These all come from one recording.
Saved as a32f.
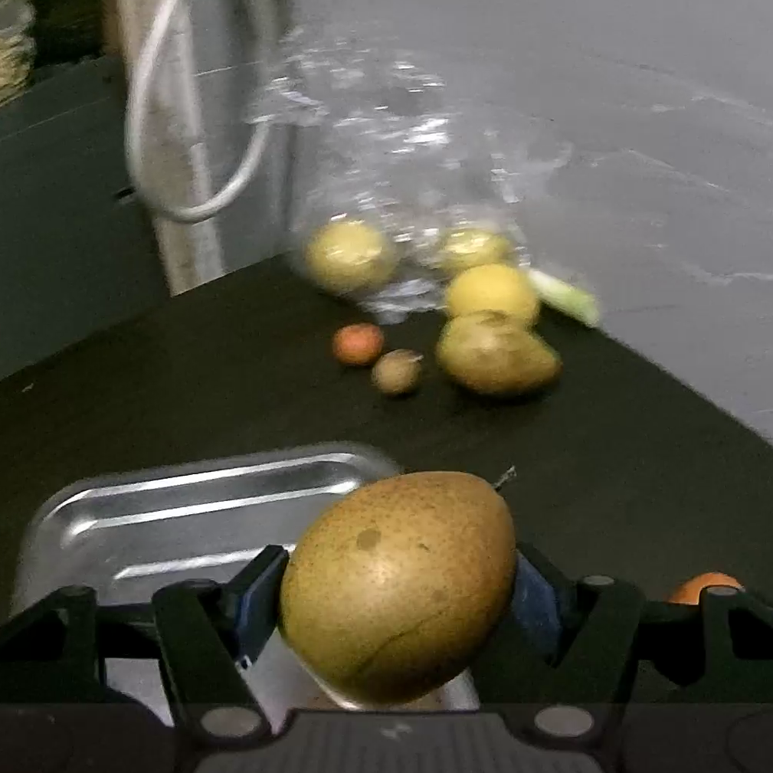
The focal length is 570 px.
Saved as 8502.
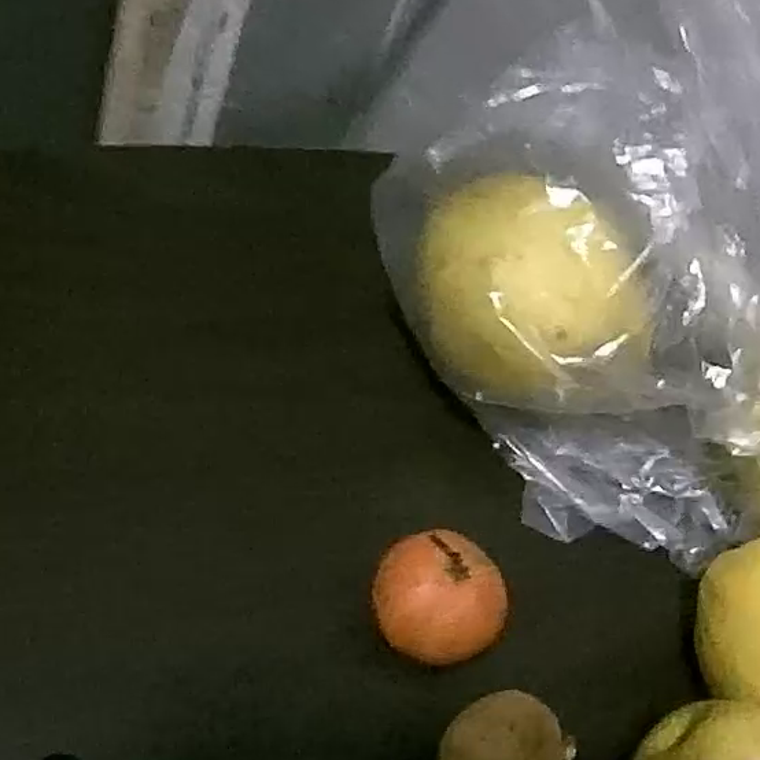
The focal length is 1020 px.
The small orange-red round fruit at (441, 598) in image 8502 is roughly 30 mm across.
